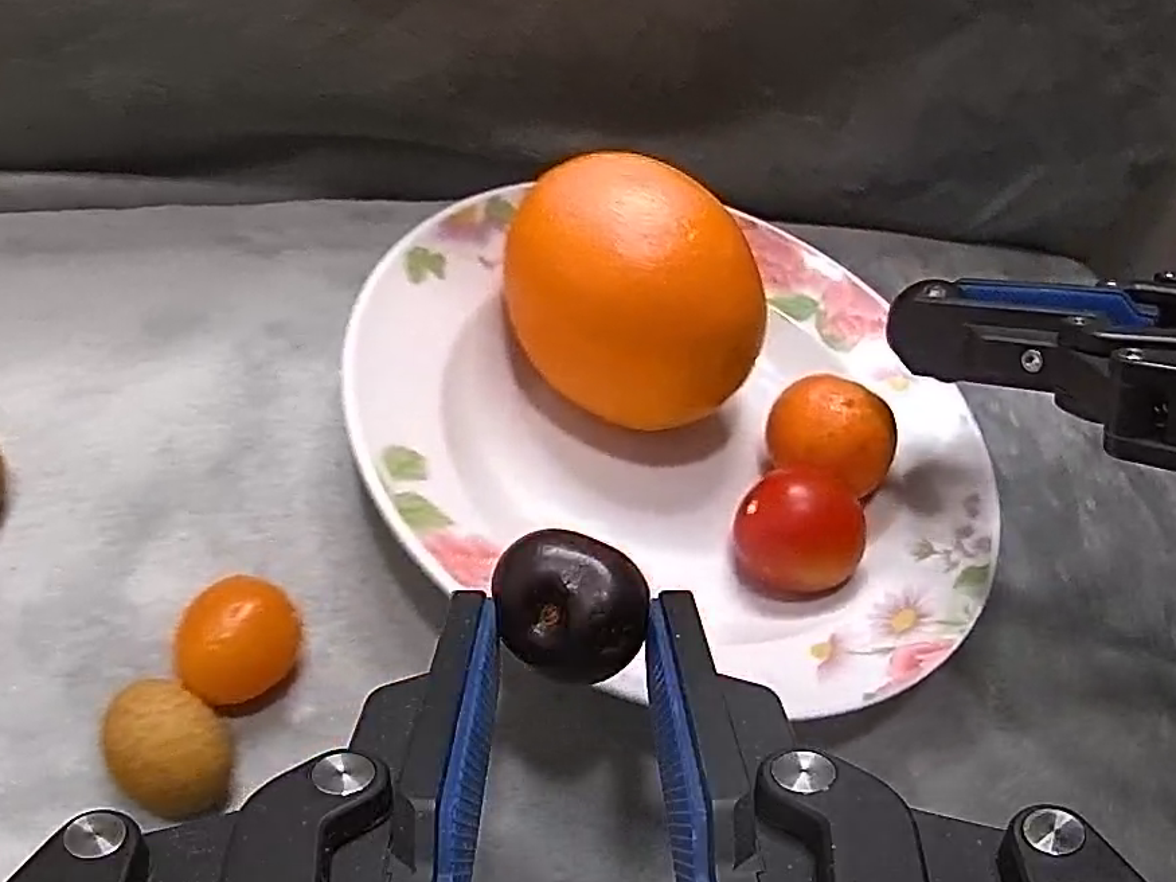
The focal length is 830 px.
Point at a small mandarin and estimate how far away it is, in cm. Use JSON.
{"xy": [832, 434], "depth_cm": 20.9}
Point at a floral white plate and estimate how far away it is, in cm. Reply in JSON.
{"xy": [456, 438], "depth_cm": 20.1}
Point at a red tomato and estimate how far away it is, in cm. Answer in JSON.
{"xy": [799, 533], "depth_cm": 19.1}
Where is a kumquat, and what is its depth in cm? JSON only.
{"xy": [237, 640], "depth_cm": 14.8}
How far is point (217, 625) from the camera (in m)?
0.148
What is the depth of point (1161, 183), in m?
0.405
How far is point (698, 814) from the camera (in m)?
0.076
